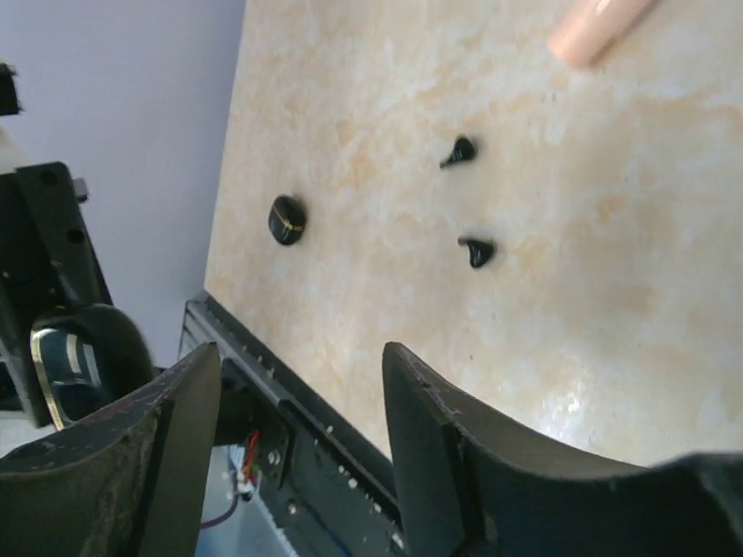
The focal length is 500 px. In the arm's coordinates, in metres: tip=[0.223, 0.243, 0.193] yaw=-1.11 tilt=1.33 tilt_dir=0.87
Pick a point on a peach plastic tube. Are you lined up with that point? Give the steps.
Peach plastic tube: at (569, 45)
Spot straight below the gripper: (618, 370)
Error right in the picture ≈ 0.016 m (measured parallel to the ground, though from here the point appears left of the landing spot)
Error up in the picture ≈ 0.157 m
Picture right, in the arm's axes = (cos(yaw), sin(yaw)) = (cos(-1.11), sin(-1.11)) = (0.445, -0.896)
Picture up, in the arm's axes = (-sin(yaw), cos(yaw)) = (0.896, 0.445)
Move = error right × picture right + error up × picture up = 0.016 × (0.445, -0.896) + 0.157 × (0.896, 0.445) = (0.148, 0.056) m
Target = tip + move = (0.223, 0.243) + (0.148, 0.056) = (0.371, 0.299) m
Length of the move = √(0.148² + 0.056²) = 0.158 m
Lined up (within 0.02 m)? 0.158 ≥ 0.02, so no
